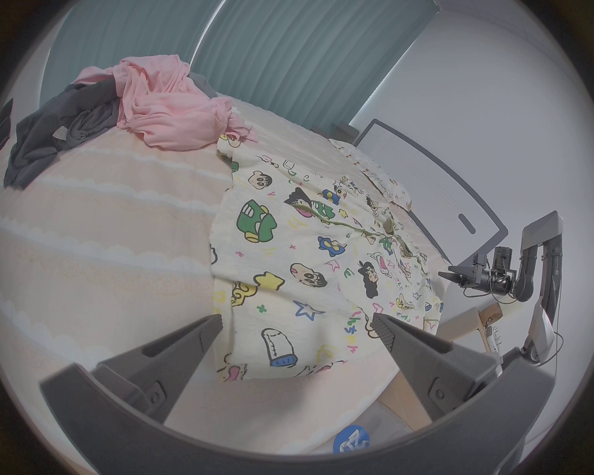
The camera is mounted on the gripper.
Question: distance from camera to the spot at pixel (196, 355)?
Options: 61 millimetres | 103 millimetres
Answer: 61 millimetres

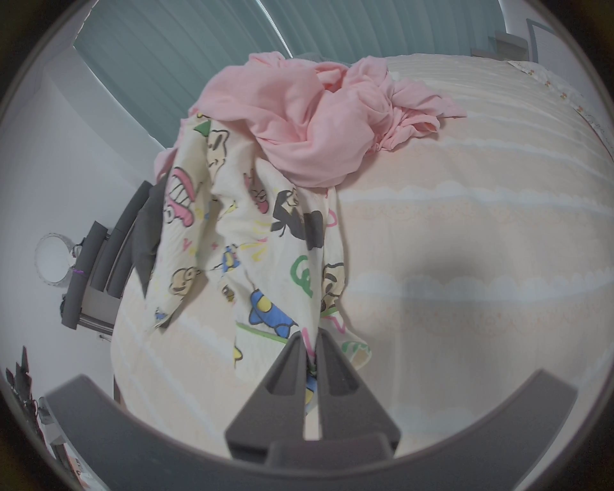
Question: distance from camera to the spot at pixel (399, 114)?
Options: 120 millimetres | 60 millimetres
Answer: 120 millimetres

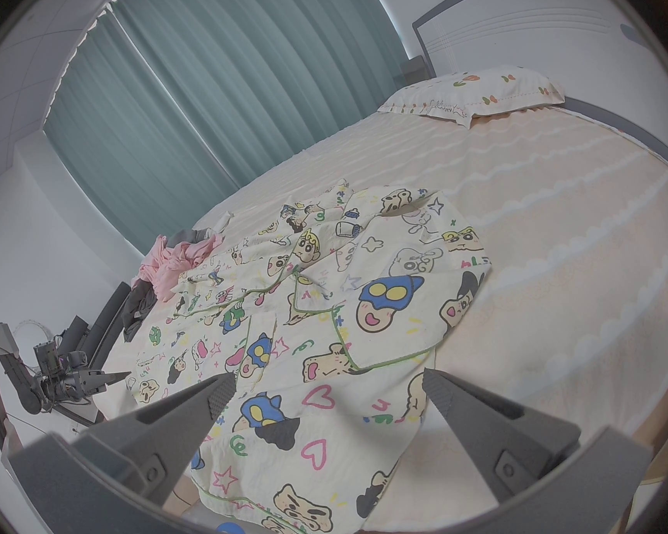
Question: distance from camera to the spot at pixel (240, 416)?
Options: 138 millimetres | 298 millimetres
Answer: 138 millimetres

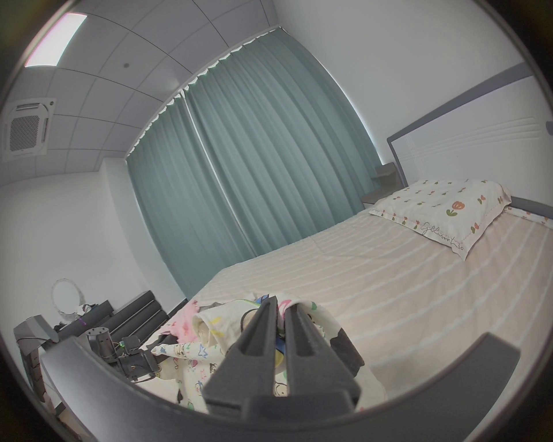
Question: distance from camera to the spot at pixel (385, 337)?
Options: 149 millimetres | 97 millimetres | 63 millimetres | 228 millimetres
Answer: 228 millimetres

